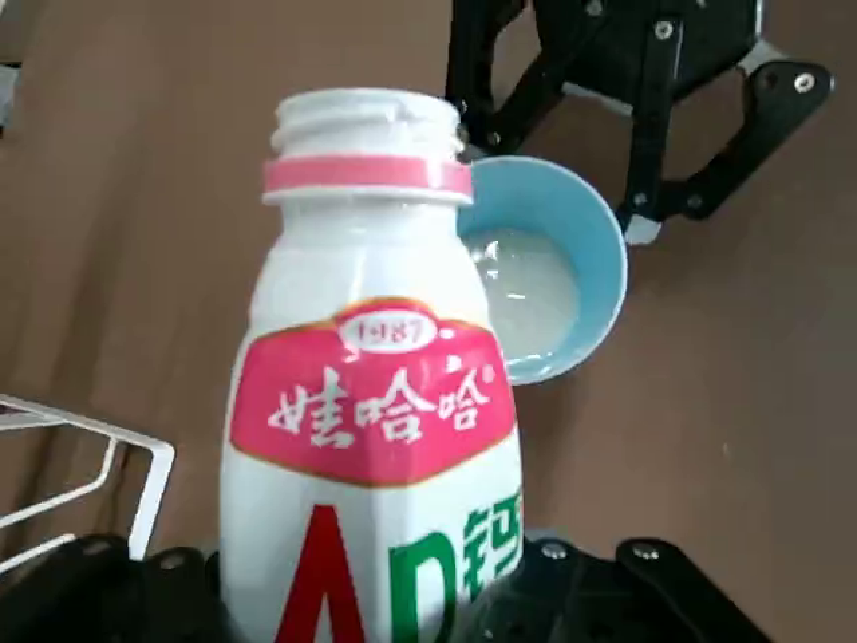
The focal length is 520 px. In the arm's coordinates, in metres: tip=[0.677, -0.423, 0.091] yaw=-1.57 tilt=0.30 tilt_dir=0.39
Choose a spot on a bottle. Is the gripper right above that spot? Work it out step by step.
Bottle: at (374, 442)
Where the gripper would land: (439, 465)
Gap right in the image ≈ 0.009 m, ignoring height (the point only appears left of the landing spot because of the viewpoint)
Gap up in the image ≈ 0.021 m
Image right, in the arm's axes = (cos(yaw), sin(yaw)) = (cos(-1.57), sin(-1.57)) = (0.001, -1.000)
Image up, in the arm's axes = (-sin(yaw), cos(yaw)) = (1.000, 0.001)
Move = gap right * image right + gap up * image up = 0.009 * (0.001, -1.000) + 0.021 * (1.000, 0.001) = (0.021, -0.009) m
Target = tip + move = (0.677, -0.423) + (0.021, -0.009) = (0.698, -0.432) m
Length of the move = sqrt(0.021^2 + (-0.009)^2) = 0.023 m
Lined up (within 0.02 m)? 0.023 >= 0.02, so no
